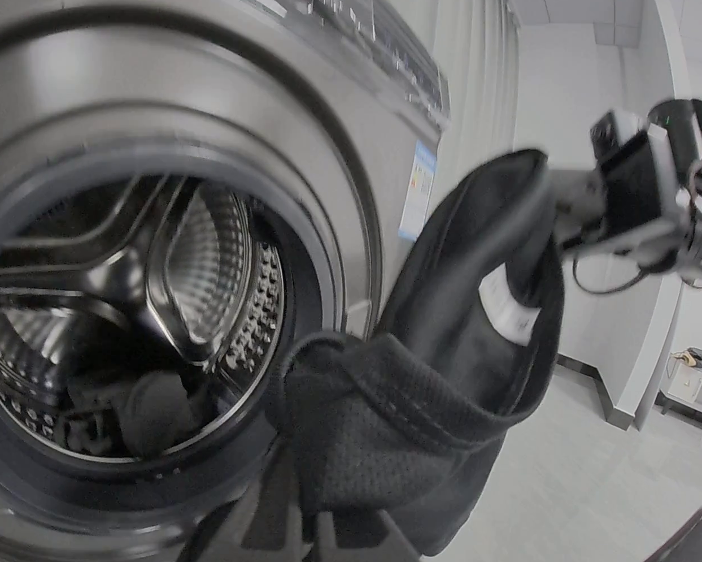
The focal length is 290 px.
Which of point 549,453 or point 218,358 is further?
point 549,453

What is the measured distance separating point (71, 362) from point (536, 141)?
2.935 metres

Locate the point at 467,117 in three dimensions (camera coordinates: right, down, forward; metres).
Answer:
(0.614, -0.822, 1.356)

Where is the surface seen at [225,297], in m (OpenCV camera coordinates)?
(-0.242, 0.032, 0.531)

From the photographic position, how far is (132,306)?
14.51 inches

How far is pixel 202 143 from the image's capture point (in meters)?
0.150

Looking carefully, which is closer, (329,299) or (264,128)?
(264,128)

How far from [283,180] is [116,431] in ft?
1.029

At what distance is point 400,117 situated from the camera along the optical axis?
10.97 inches

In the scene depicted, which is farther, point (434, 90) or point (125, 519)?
point (434, 90)

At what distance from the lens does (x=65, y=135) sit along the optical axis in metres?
0.092

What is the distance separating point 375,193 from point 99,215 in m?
0.362

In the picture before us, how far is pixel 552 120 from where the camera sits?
2016 millimetres

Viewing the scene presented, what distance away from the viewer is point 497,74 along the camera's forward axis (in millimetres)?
1666

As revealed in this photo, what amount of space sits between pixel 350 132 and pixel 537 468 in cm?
120.2

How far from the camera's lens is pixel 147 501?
0.188 metres

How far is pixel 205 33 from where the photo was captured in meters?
0.125

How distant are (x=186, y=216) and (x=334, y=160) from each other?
31.5 centimetres

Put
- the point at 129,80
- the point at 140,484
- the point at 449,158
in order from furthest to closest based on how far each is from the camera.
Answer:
the point at 449,158
the point at 140,484
the point at 129,80

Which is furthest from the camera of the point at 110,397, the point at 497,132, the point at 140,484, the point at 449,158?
the point at 497,132

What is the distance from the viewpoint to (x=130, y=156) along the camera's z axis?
11.8 centimetres

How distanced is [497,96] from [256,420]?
7.448ft

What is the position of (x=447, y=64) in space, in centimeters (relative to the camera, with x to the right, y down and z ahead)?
(45.7, -94.0, 110.6)
